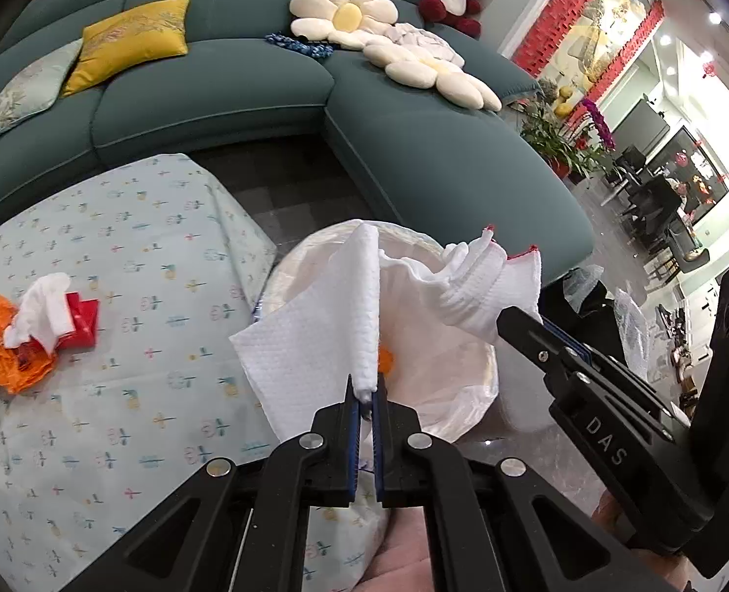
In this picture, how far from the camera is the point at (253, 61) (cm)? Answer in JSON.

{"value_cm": 62.3}

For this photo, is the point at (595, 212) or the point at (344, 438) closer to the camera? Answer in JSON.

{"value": "point at (344, 438)"}

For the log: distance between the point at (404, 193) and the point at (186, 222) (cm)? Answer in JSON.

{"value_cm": 43.8}

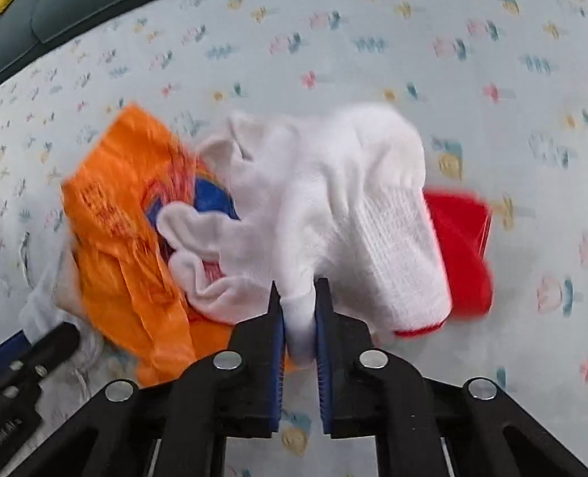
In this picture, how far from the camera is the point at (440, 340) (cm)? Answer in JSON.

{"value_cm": 12.4}

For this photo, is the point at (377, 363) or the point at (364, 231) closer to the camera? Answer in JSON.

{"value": "point at (377, 363)"}

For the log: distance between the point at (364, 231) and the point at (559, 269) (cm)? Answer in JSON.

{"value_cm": 9.2}

